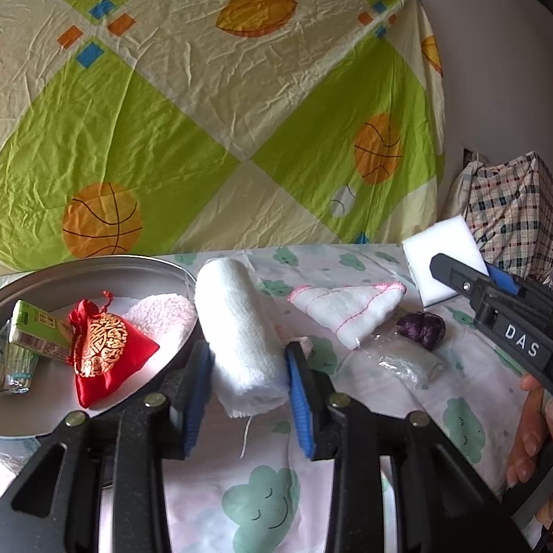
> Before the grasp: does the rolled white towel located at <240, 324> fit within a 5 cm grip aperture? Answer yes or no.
yes
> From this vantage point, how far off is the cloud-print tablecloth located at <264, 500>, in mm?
about 124 mm
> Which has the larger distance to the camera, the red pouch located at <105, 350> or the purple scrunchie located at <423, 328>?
the purple scrunchie
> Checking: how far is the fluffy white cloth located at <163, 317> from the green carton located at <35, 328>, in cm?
about 12.6 cm
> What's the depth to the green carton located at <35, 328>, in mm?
about 184 mm
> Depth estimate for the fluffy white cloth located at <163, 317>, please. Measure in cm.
about 24.2 cm
